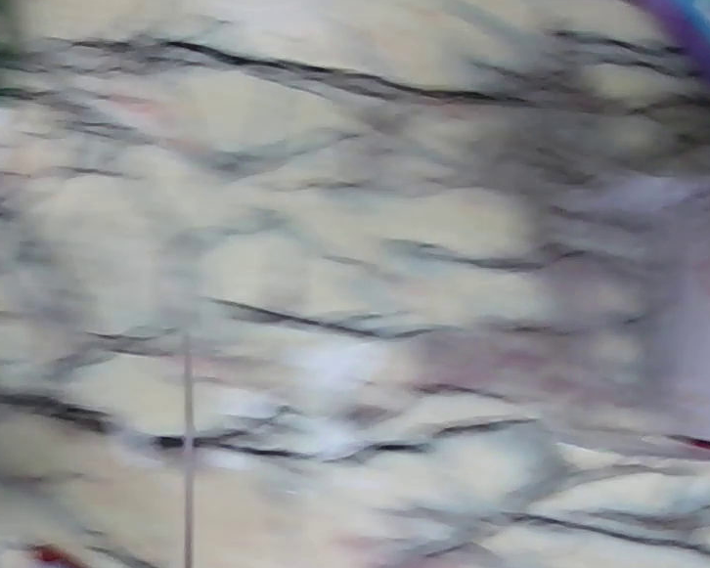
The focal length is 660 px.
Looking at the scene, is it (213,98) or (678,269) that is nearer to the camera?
(678,269)

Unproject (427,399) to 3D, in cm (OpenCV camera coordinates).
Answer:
(3.4, 5.2, 29.6)

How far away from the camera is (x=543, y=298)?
0.286 metres

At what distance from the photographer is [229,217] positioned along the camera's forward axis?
341mm

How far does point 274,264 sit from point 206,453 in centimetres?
10.3

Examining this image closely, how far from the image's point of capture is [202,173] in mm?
350

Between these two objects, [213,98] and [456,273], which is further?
[213,98]

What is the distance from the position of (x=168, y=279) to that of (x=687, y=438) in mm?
278

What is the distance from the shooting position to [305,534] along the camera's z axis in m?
0.302

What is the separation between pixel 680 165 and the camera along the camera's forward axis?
0.272 m

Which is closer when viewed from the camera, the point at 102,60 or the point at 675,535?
the point at 675,535

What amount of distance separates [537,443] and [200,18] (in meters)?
0.301

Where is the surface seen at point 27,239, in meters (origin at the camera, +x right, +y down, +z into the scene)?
(-0.209, -0.029, 0.386)

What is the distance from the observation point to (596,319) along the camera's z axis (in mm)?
277

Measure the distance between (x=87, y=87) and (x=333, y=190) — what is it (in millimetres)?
191

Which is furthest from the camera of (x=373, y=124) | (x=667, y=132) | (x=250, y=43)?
(x=250, y=43)

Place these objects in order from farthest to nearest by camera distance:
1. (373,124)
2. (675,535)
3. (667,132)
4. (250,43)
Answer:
1. (250,43)
2. (373,124)
3. (667,132)
4. (675,535)

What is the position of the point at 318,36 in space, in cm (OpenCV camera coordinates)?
(-1.6, -13.3, 33.9)

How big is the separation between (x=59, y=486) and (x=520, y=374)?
0.269 metres

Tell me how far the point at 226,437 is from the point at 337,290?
0.306ft

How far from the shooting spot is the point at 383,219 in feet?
1.030

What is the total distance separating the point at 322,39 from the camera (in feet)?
1.111

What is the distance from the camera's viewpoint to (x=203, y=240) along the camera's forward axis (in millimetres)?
344
